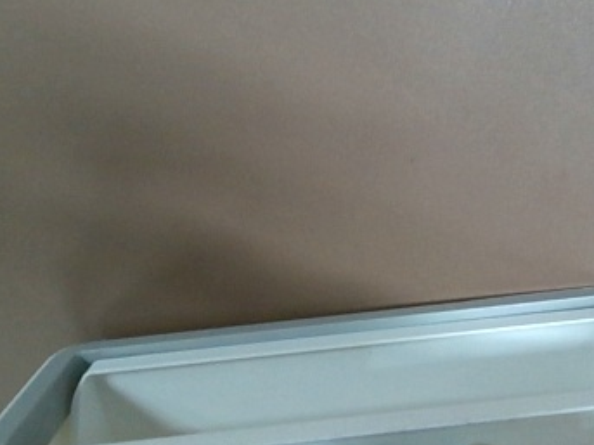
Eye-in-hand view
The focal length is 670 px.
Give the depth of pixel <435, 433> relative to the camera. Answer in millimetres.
Approx. 239 mm
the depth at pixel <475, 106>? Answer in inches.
Approx. 11.4 in
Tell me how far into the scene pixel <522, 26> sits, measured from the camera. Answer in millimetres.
Approx. 279 mm
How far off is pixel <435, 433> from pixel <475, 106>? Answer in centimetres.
Approx. 14.1 cm
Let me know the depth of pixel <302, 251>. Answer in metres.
Approx. 0.318 m
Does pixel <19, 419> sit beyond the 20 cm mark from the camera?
Yes
